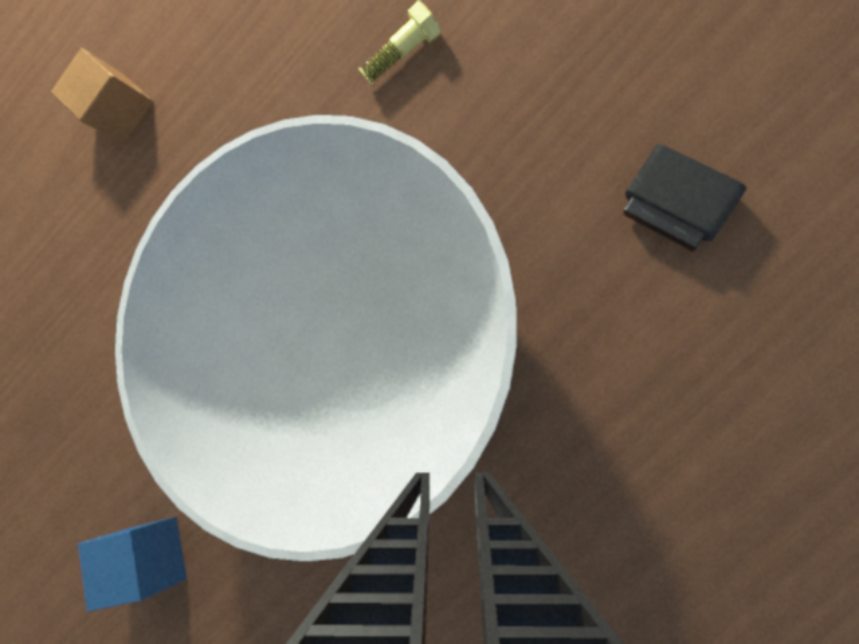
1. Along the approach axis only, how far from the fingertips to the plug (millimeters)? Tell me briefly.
Estimated 102 mm.
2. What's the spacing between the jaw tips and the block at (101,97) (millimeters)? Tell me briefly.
It's 265 mm.
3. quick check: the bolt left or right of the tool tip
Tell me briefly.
Hmm, left.
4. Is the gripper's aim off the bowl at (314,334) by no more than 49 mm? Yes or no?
no
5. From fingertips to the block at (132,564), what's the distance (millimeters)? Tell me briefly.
It measures 180 mm.
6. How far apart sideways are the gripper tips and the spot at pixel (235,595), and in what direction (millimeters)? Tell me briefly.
96 mm left.
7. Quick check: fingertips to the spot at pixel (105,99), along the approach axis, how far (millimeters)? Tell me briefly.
About 188 mm, forward only.
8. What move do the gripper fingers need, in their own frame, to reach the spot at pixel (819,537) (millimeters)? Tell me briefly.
Estimate: 129 mm right, 57 mm down and 41 mm forward.
